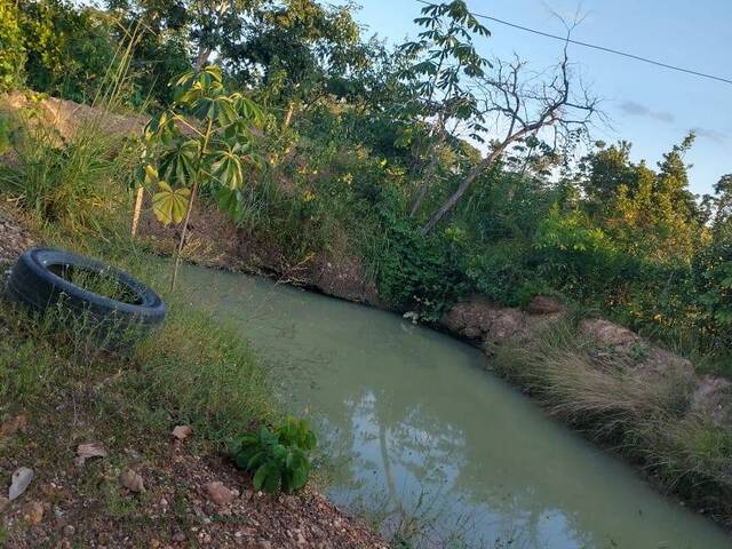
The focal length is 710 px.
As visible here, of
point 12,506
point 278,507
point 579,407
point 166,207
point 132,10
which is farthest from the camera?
point 132,10

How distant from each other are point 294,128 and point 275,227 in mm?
2229

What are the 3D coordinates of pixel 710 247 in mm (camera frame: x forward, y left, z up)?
(8594, -4190, 327)

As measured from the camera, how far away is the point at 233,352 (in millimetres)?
4801

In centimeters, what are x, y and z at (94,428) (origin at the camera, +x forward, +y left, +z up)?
(317, 122, -69)

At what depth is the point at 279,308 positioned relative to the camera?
8.50 m

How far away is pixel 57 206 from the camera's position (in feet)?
18.7

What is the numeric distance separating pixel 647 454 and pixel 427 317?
4529 mm

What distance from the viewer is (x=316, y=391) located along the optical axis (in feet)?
19.1

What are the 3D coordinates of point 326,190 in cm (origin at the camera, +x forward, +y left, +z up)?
(1085, 61, 129)

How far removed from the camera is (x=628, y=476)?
6141mm

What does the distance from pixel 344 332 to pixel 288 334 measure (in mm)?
1420

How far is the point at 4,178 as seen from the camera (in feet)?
18.1

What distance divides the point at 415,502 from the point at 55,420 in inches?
91.7

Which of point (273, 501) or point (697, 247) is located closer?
point (273, 501)

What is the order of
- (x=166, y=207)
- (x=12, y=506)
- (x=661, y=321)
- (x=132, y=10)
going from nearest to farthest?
(x=12, y=506), (x=166, y=207), (x=661, y=321), (x=132, y=10)

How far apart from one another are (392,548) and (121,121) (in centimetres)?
522

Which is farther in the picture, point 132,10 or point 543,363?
point 132,10

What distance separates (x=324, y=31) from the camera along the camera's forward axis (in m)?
14.2

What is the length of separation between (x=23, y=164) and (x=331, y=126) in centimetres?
709

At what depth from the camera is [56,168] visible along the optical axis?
574cm

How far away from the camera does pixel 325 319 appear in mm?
8867

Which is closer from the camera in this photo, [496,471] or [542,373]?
[496,471]
